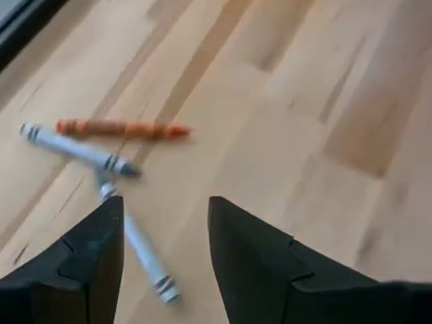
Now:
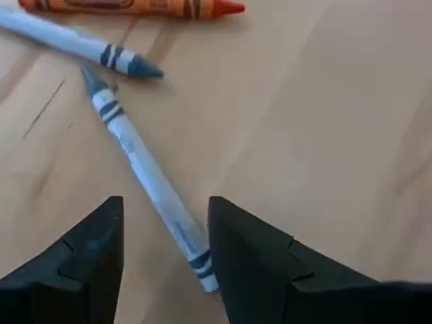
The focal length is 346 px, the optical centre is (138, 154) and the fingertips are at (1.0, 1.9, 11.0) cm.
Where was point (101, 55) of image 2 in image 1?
[106, 161]
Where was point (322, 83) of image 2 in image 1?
[238, 177]
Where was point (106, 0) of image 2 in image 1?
[109, 127]
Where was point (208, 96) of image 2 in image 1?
[169, 187]
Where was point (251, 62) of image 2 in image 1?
[195, 165]
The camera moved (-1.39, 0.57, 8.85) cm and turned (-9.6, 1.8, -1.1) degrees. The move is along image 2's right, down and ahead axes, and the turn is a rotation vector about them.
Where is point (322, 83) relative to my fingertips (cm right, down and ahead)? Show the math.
In image 1: (238, 177)
Lens distortion: small
Without the rotation = (238, 177) rotated by (9.6, -1.8, 1.1) degrees = (227, 121)
Shift in x = 227 - 322 = -95 px
Pixels from centre = 227 - 138 = 89 px
Depth = (focal length * move right - pixels from centre * move ahead) / shift = (346 * (-1.39) - 89 * 8.85) / (-95) = (-480.94 - 787.65) / (-95) = -1268.59 / (-95) = 13.4 cm
Right of the camera = (x - centre x) * depth / focal length = (322 - 138) * 13.4 / 346 = 7.1 cm
Down from the camera = (y - centre y) * depth / focal length = (83 - 154) * 13.4 / 346 = -2.7 cm
From the fingertips = (right, down, depth) - fingertips = (7.1, -2.7, 13.4) - (1.0, 1.9, 11.0) = (6.1, -4.6, 2.4) cm
Would closing now pinch that exact spot? no
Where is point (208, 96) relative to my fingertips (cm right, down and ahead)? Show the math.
In image 1: (169, 187)
Lens distortion: small
Without the rotation = (169, 187) rotated by (9.6, -1.8, 1.1) degrees = (158, 129)
Shift in x = 158 - 208 = -50 px
Pixels from centre = 158 - 138 = 20 px
Depth = (focal length * move right - pixels from centre * move ahead) / shift = (346 * (-1.39) - 20 * 8.85) / (-50) = (-480.94 - 177) / (-50) = -657.94 / (-50) = 13.2 cm
Right of the camera = (x - centre x) * depth / focal length = (208 - 138) * 13.2 / 346 = 2.7 cm
Down from the camera = (y - centre y) * depth / focal length = (96 - 154) * 13.2 / 346 = -2.2 cm
From the fingertips = (right, down, depth) - fingertips = (2.7, -2.2, 13.2) - (1.0, 1.9, 11.0) = (1.7, -4.1, 2.2) cm
Would closing now pinch that exact spot? no
